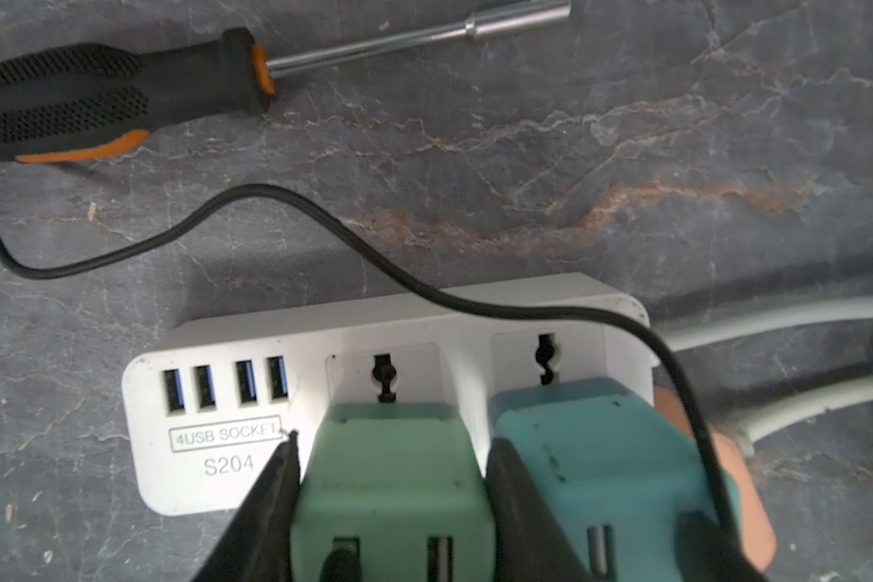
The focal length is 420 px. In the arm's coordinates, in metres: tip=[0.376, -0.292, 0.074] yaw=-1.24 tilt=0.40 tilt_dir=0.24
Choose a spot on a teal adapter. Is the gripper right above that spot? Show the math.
Teal adapter: at (392, 493)
Spot straight below the gripper: (391, 473)
Offset right in the image ≈ 0.000 m
Offset up in the image ≈ 0.005 m, after correcting for the viewing angle (in raw pixels, the point is below the landing spot)
Image right, in the arm's axes = (cos(yaw), sin(yaw)) = (cos(-1.24), sin(-1.24)) = (0.325, -0.946)
Image up, in the arm's axes = (-sin(yaw), cos(yaw)) = (0.946, 0.325)
Move = offset right * image right + offset up * image up = 0.000 * (0.325, -0.946) + 0.005 * (0.946, 0.325) = (0.005, 0.002) m
Goal = tip + move = (0.376, -0.292) + (0.005, 0.002) = (0.381, -0.290) m
Length of the move = sqrt(0.005^2 + 0.002^2) = 0.005 m
Lined up (within 0.02 m)? 0.005 < 0.02, so yes
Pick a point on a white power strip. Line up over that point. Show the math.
White power strip: at (243, 379)
Spot straight below the gripper: (391, 473)
Offset right in the image ≈ -0.044 m
Offset up in the image ≈ 0.008 m
Image right, in the arm's axes = (cos(yaw), sin(yaw)) = (cos(-1.24), sin(-1.24)) = (0.325, -0.946)
Image up, in the arm's axes = (-sin(yaw), cos(yaw)) = (0.946, 0.325)
Move = offset right * image right + offset up * image up = -0.044 * (0.325, -0.946) + 0.008 * (0.946, 0.325) = (-0.007, 0.044) m
Goal = tip + move = (0.376, -0.292) + (-0.007, 0.044) = (0.369, -0.248) m
Length of the move = sqrt((-0.007)^2 + 0.044^2) = 0.045 m
Lined up before the move (within 0.02 m)? 0.045 >= 0.02, so no
